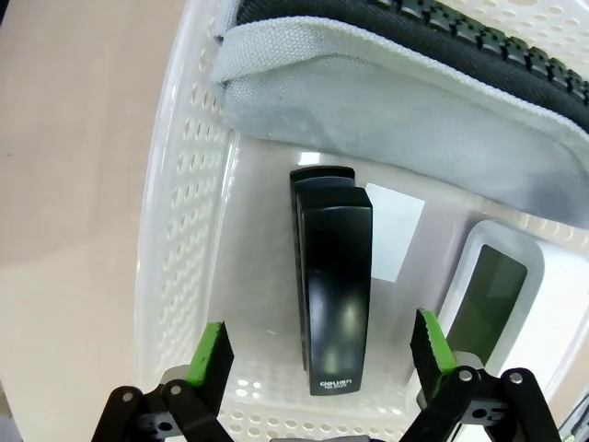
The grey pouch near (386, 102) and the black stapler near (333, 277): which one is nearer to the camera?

The grey pouch.

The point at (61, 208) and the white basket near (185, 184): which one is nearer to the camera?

The white basket near (185, 184).

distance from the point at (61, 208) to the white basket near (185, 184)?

0.121m

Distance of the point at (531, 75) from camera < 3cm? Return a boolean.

False

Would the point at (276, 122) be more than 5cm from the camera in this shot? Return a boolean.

True

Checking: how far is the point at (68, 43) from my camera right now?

The camera is 0.149m from the point at (68, 43).

